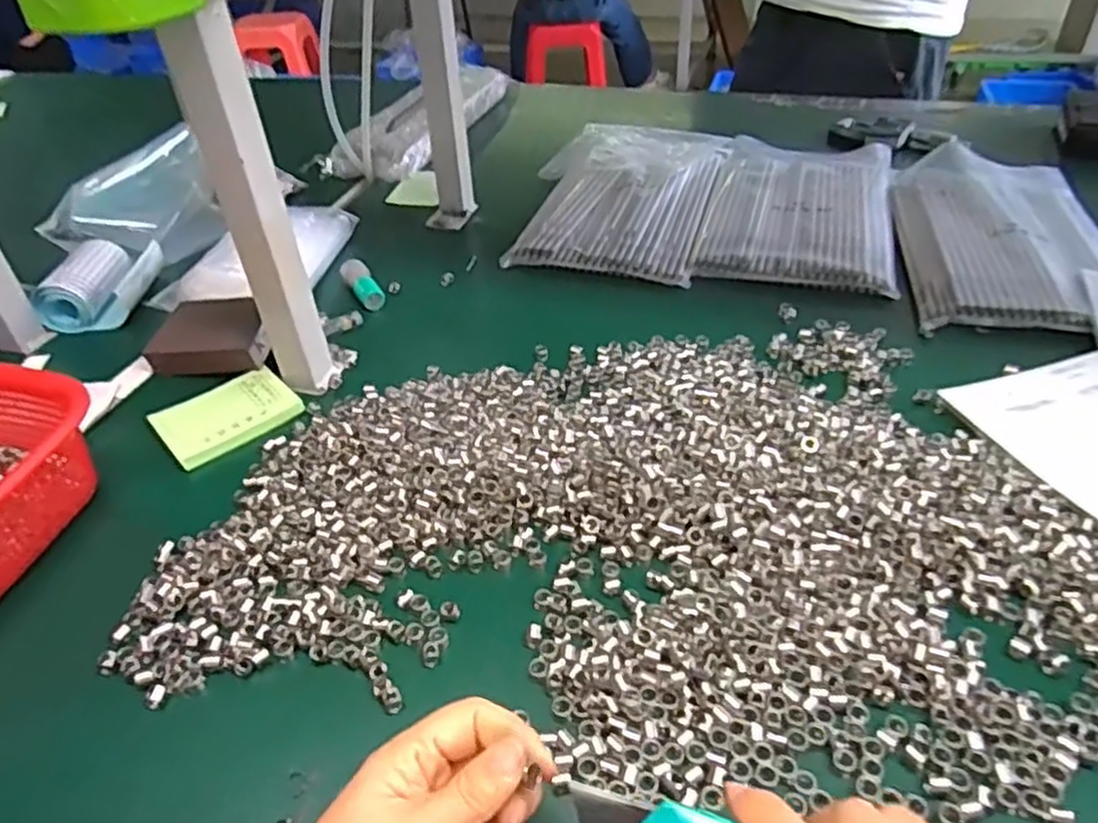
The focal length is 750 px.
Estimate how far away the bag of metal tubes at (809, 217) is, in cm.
79.8
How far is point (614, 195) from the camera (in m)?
0.812
